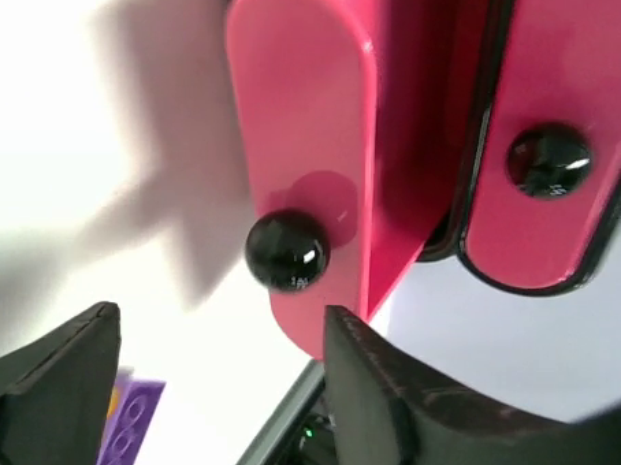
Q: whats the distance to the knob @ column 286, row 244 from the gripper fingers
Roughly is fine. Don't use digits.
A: Five centimetres.
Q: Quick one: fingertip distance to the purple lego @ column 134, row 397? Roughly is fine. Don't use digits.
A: Twelve centimetres.
